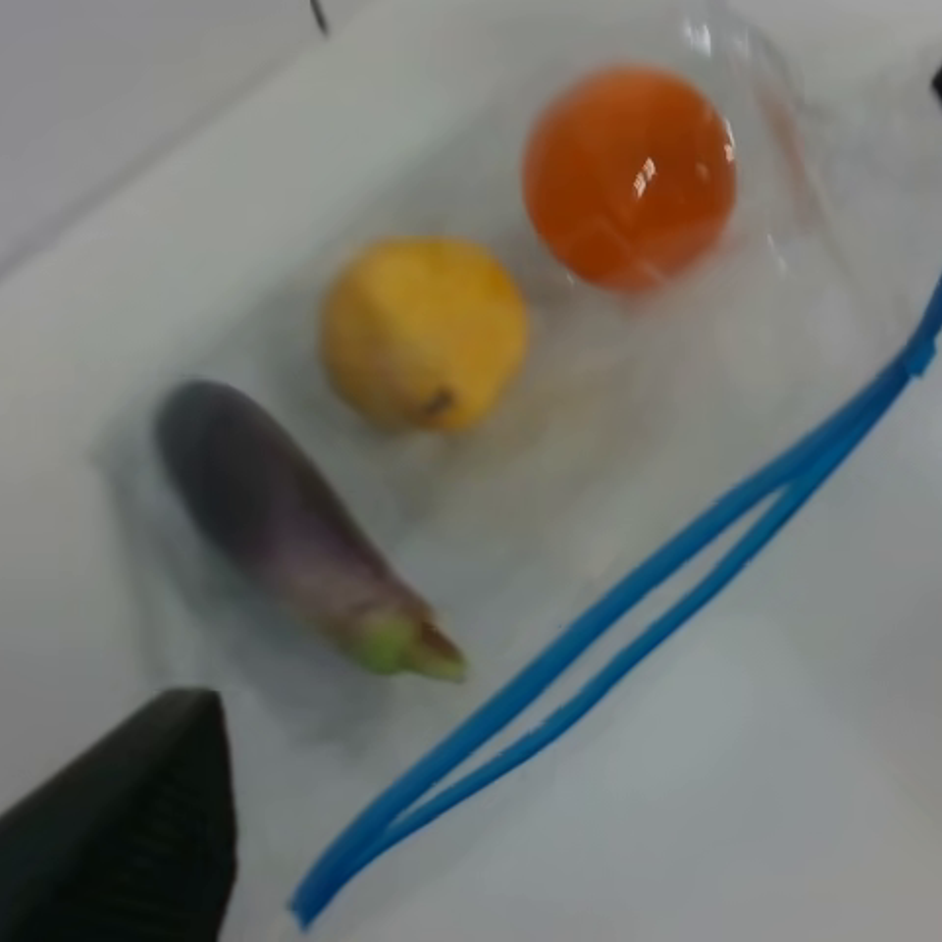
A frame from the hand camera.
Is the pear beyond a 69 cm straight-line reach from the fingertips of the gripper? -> No
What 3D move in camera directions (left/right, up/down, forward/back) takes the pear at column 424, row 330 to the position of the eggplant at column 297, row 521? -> Left by 4 cm, down by 6 cm and back by 0 cm
